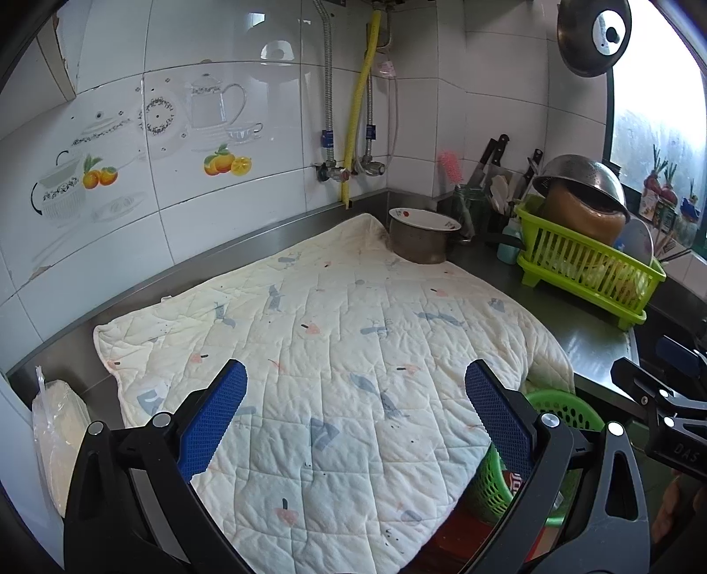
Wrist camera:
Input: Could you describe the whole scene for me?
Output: This is a kitchen corner with white tiled walls, some decorated with fruit and teaware, and a metal counter mostly covered by a pale quilted mat. A pot sits at the back, with knives and a loaded green dish rack to the right near a bright window. Black gripper fingers with blue pads reach in from the bottom of the view.
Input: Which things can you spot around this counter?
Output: There is a quilted mat, a metal pot, a green dish rack with bowls, some knives, a green basket, a yellow hose and a plastic bag.
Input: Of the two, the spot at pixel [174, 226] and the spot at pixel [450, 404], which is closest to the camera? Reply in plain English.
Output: The spot at pixel [174, 226] and the spot at pixel [450, 404] differ in depth, and the closer of them is the spot at pixel [450, 404].
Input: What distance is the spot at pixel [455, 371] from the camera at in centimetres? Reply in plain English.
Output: Judging by eye, the spot at pixel [455, 371] is 36.8 cm from the camera.
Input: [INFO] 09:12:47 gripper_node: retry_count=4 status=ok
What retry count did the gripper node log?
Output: The gripper node logged a retry count of 4.
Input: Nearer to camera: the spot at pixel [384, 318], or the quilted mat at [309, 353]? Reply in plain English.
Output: Of the spot at pixel [384, 318] and the quilted mat at [309, 353], nearest the camera position is the quilted mat at [309, 353].
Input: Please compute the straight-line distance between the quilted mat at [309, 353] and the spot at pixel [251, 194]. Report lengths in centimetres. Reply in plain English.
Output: The quilted mat at [309, 353] and the spot at pixel [251, 194] are 33.3 cm apart.
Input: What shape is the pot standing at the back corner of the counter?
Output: Round, like a short cylinder
